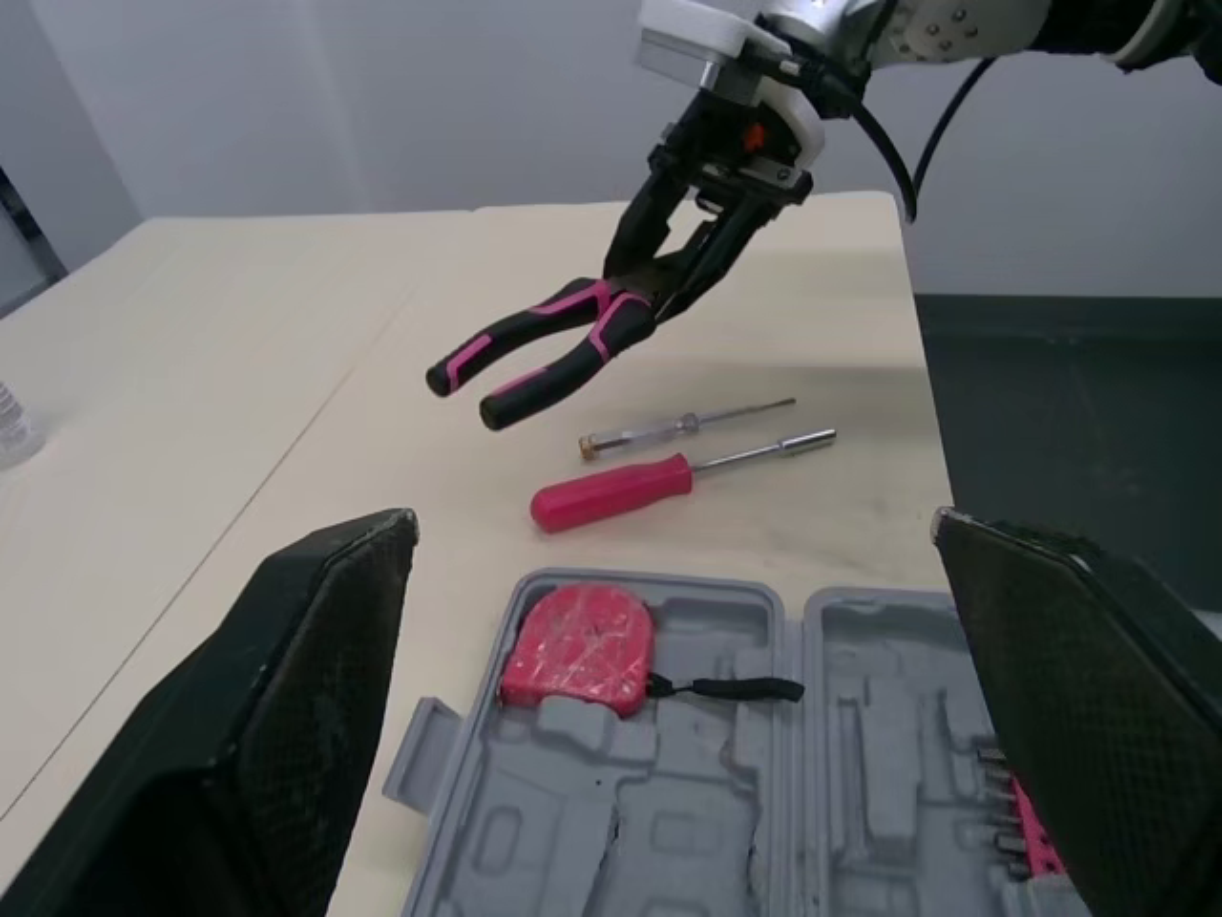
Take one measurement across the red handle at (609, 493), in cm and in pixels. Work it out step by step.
Physical size ≈ 8.6 cm
Edges: (531, 514), (690, 472)
Size in the image = √((690 − 531)² + (514 − 472)²) = 164 px
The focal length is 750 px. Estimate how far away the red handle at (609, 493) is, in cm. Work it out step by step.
Depth = focal length × physical size ÷ size in the image = 750 × 8.6 ÷ 164 = 39.3 cm
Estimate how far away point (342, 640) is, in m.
0.073
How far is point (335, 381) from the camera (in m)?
0.536
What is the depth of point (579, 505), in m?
0.389
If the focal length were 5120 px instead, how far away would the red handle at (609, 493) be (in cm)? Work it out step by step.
Depth = focal length × physical size ÷ size in the image = 5120 × 8.6 ÷ 164 = 268.5 cm
